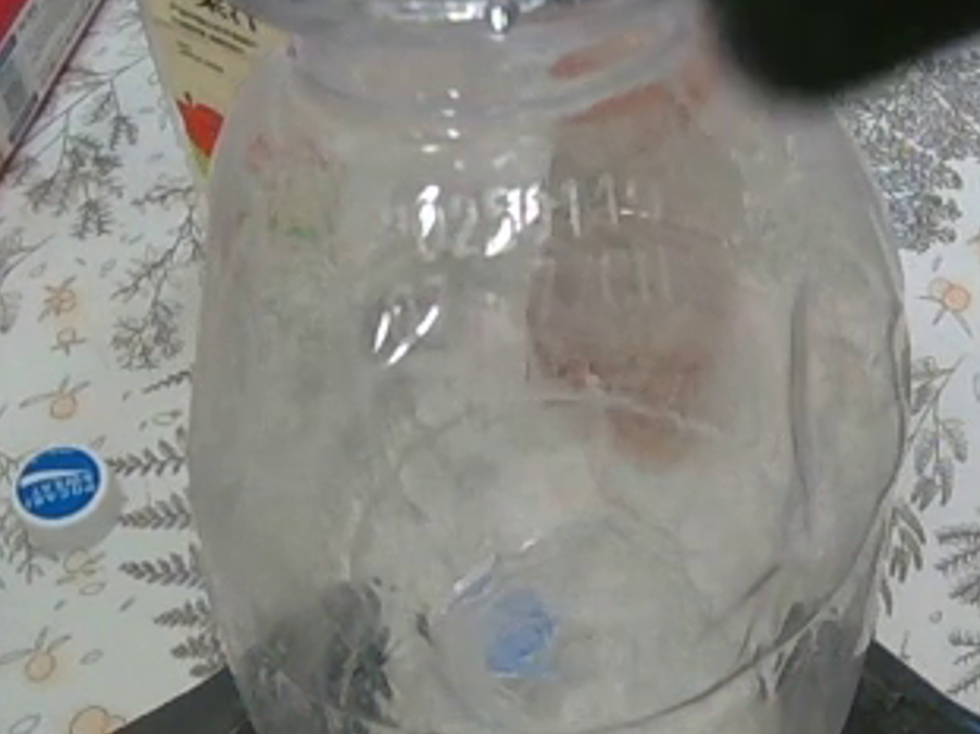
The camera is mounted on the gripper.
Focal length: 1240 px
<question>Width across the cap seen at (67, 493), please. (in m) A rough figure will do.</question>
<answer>0.03 m</answer>
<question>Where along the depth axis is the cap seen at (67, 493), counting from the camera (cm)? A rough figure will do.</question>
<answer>37 cm</answer>
